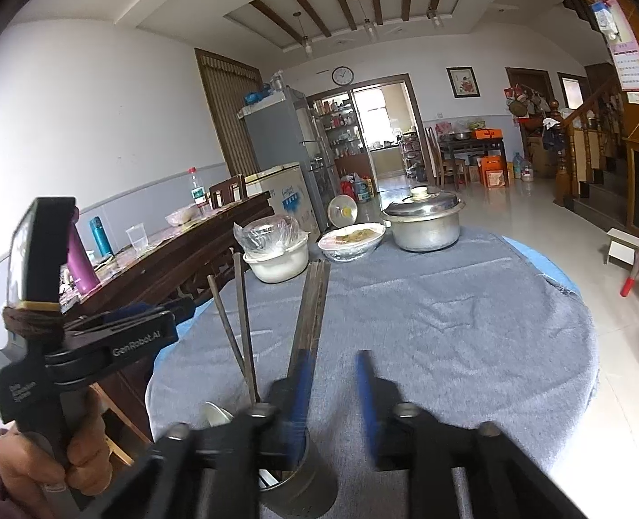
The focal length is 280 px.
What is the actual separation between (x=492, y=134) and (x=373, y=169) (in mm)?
2145

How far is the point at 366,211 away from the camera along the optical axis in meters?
3.75

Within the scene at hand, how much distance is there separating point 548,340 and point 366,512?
31.7 cm

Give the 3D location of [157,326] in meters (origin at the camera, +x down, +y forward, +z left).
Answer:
(0.037, 0.137, 0.094)

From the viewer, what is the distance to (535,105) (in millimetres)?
3210

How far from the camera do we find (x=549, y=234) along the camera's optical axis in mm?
1707

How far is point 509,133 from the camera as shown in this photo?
3.60 m

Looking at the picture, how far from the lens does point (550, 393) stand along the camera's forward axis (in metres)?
0.20

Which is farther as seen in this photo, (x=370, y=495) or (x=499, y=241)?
(x=499, y=241)

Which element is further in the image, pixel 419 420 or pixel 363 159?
pixel 363 159

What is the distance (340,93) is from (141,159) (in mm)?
3690

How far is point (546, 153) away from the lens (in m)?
3.11

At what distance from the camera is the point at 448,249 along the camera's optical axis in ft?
2.02

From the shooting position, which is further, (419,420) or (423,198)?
(423,198)

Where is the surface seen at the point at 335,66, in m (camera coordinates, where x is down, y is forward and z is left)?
(-3.363, 3.940, -0.228)

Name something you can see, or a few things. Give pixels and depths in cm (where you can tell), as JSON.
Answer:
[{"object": "white spoon", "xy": [218, 413]}, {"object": "dark metal utensil cup", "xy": [303, 485], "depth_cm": 15.3}]

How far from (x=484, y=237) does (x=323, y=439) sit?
0.61 m

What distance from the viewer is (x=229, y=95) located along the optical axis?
9.077ft
